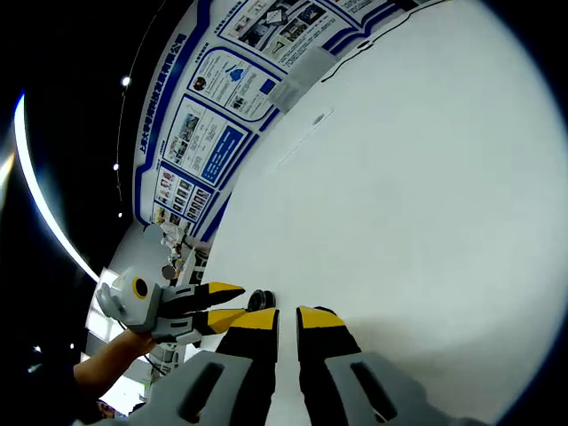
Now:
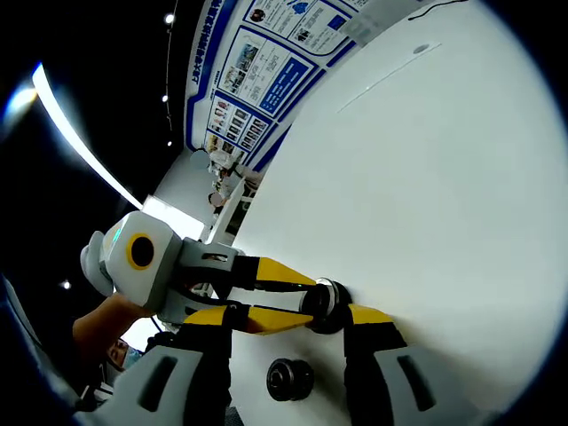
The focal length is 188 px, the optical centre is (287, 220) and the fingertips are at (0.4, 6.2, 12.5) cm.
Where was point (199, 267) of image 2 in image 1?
[175, 299]
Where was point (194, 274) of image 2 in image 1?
[172, 305]
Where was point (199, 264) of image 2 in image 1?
[175, 297]
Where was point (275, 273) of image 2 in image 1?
[220, 287]
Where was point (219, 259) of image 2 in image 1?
[186, 291]
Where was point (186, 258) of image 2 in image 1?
[166, 296]
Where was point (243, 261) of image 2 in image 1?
[200, 287]
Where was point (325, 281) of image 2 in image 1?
[259, 291]
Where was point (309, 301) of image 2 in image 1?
[250, 303]
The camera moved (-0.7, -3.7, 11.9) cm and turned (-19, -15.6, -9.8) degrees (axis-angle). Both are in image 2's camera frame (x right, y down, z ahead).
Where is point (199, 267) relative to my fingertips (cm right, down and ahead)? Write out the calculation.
In image 1: (175, 299)
Lens distortion: too large to triangulate
Depth ~ 14.5 cm
Right of the camera ~ -7.6 cm
Down from the camera ~ 4.1 cm
From the fingertips = (right, down, depth) - fingertips = (-7.6, 4.1, 14.5) - (0.4, 6.2, 12.5) = (-8.0, -2.1, 2.0) cm
Between the fingers? no
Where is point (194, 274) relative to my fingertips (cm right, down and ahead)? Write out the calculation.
In image 1: (172, 305)
Lens distortion: too large to triangulate
Depth ~ 14.6 cm
Right of the camera ~ -8.2 cm
Down from the camera ~ 4.8 cm
From the fingertips = (right, down, depth) - fingertips = (-8.2, 4.8, 14.6) - (0.4, 6.2, 12.5) = (-8.6, -1.4, 2.1) cm
Between the fingers? no
